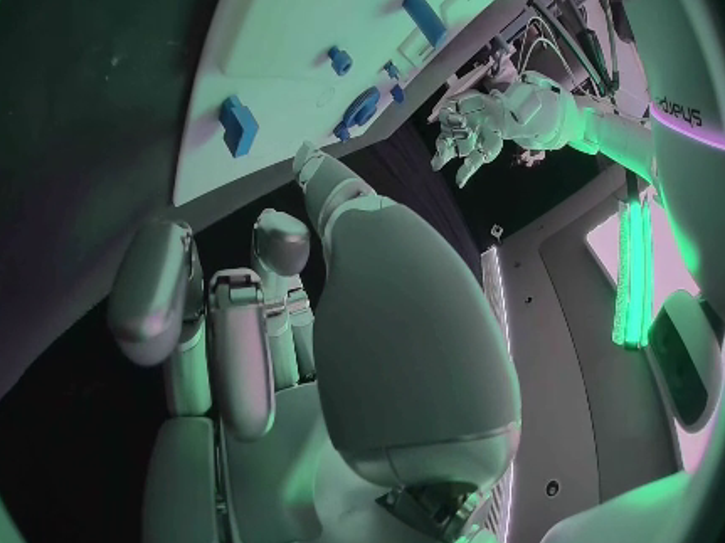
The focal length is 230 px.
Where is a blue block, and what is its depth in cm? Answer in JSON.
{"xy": [238, 125], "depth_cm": 11.8}
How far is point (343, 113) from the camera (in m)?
0.286
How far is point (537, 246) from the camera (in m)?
2.097
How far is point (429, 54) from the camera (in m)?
0.271
